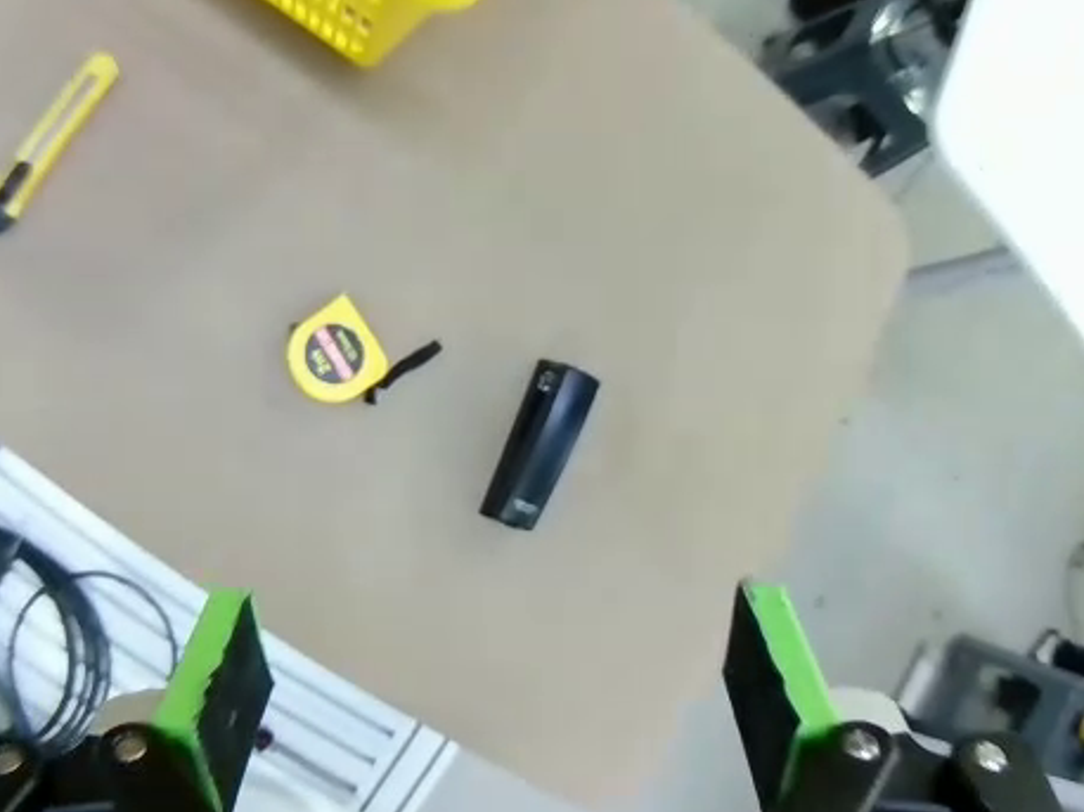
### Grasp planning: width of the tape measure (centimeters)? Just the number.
6.0

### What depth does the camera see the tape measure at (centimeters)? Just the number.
54.9

